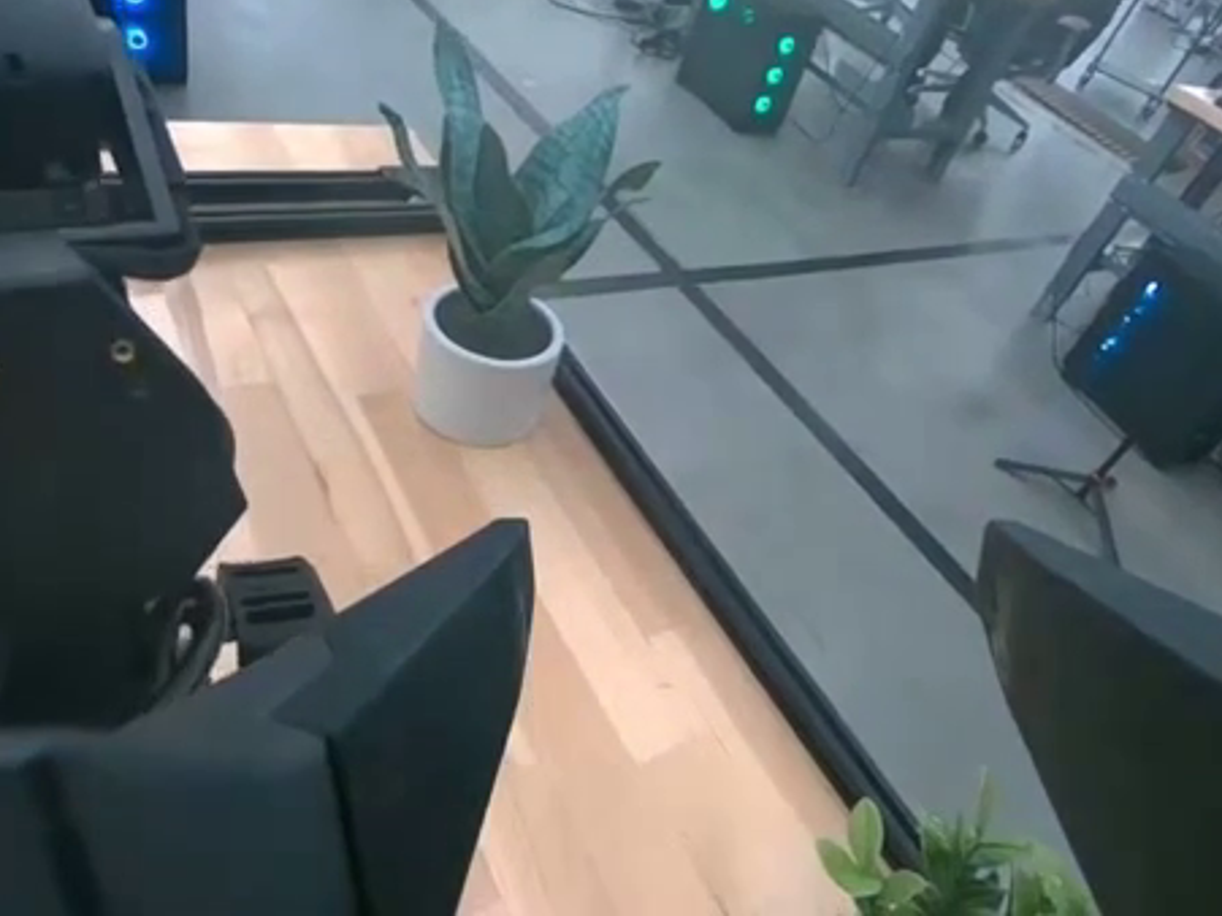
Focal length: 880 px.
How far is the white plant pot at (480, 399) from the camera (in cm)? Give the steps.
Real size ≈ 9.0 cm
Opposite edges: (419, 357), (552, 382)
Size in pixels = √((552 − 419)² + (382 − 357)²) = 135 px
Distance from the camera = focal length × real size / size in pixels = 880 × 9.0 / 135 = 58.7 cm
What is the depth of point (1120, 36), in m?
4.318
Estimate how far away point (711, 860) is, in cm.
45.4
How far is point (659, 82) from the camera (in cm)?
383.2
